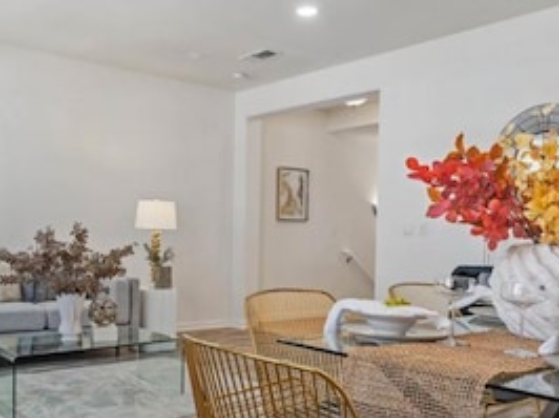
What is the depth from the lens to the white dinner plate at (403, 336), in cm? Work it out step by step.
Edge pixels: (342, 333), (446, 336)
True size parallel to the image plane ≈ 30.0 cm
Size in pixels = √((446 − 342)² + (336 − 333)²) = 104 px
Focal length ≈ 620 px
Distance from the camera = focal length × true size ÷ size in pixels = 620 × 30.0 ÷ 104 = 178.8 cm
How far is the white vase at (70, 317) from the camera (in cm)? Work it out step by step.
Edge pixels: (72, 293), (72, 341)
True size parallel to the image plane ≈ 30.0 cm
Size in pixels = 341 − 293 = 48 px
Distance from the camera = focal length × true size ÷ size in pixels = 620 × 30.0 ÷ 48 = 387.5 cm
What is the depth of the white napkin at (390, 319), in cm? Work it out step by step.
Edge pixels: (325, 320), (440, 315)
True size parallel to the image plane ≈ 33.8 cm
Size in pixels = √((440 − 325)² + (320 − 315)²) = 115 px
Distance from the camera = focal length × true size ÷ size in pixels = 620 × 33.8 ÷ 115 = 182.2 cm
